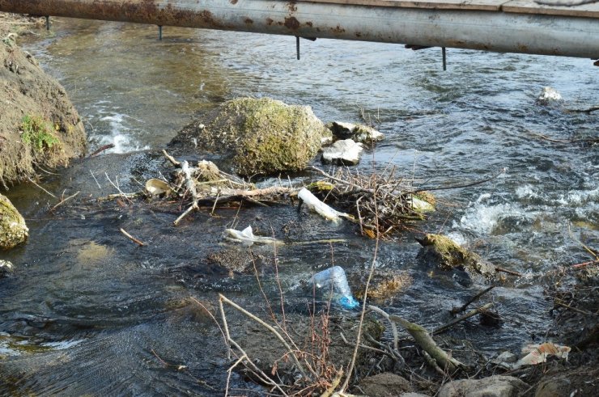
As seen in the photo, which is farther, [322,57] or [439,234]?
[322,57]

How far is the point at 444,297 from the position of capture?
525cm

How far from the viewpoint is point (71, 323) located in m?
5.01

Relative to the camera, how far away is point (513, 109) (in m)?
9.63

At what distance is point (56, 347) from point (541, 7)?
14.0 ft

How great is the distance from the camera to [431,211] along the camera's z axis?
6.77m

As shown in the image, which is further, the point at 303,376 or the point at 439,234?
the point at 439,234

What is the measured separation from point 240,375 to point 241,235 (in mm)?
2031

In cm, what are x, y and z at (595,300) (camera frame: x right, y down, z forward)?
(185, 64, 430)

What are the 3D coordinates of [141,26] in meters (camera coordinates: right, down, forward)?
(-3.66, -3.99, 15.91)

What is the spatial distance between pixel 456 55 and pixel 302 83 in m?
3.01

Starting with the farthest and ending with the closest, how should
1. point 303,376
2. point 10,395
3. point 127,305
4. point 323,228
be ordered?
point 323,228 → point 127,305 → point 10,395 → point 303,376

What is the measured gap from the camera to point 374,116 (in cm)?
973

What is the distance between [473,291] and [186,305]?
2198mm

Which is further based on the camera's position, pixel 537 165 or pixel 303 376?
pixel 537 165

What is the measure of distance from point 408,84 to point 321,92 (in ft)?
4.62

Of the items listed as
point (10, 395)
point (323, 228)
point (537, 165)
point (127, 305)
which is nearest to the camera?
point (10, 395)

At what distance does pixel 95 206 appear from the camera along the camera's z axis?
23.2 ft

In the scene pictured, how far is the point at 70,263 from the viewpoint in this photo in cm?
590

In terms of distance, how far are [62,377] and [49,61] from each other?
9.74 meters

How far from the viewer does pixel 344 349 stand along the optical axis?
428 cm

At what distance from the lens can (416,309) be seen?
16.6 ft

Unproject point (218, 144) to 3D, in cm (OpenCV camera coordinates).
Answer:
(-97, -65, 821)
